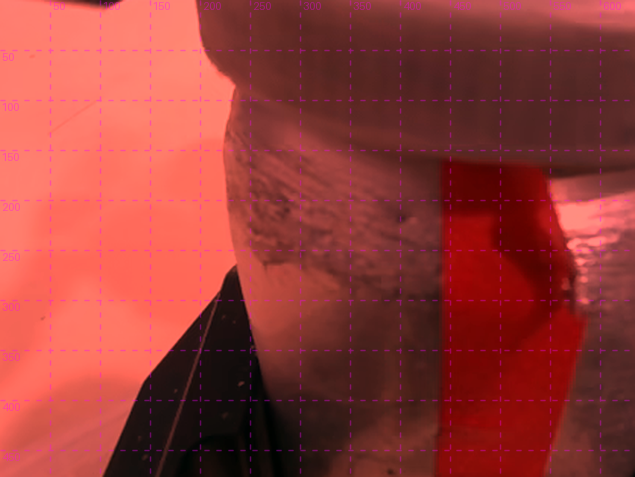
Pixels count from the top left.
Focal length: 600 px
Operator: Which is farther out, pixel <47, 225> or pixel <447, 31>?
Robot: pixel <47, 225>
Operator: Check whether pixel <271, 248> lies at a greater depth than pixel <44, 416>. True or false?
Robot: false
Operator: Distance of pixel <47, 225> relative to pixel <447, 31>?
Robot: 32.1 centimetres
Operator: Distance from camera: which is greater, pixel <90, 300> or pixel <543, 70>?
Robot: pixel <90, 300>
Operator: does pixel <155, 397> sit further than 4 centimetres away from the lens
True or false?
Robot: true
